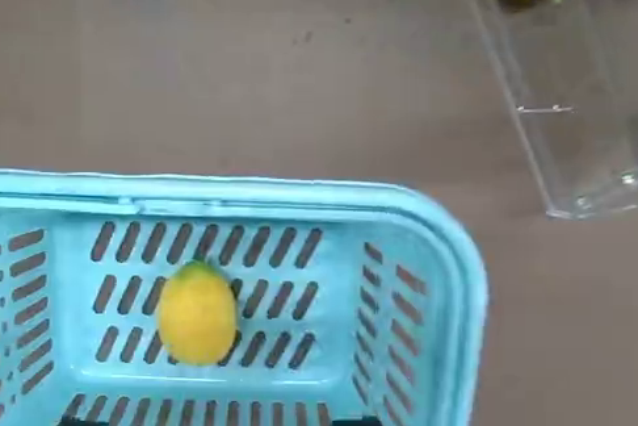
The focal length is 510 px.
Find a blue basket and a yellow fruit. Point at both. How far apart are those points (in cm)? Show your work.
Blue basket: at (159, 188), depth ≈ 24.5 cm
Yellow fruit: at (197, 316), depth ≈ 39.1 cm
Offset in the image plane ≈ 7.5 cm
Depth offset = 39.1 − 24.5 = 14.6 cm
Straight-line distance = √(offset in the image plane² + depth offset²) = √(7.5² + 14.6²) = 16.4 cm
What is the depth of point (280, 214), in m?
0.252
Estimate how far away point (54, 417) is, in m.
0.410
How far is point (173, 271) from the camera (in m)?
0.438
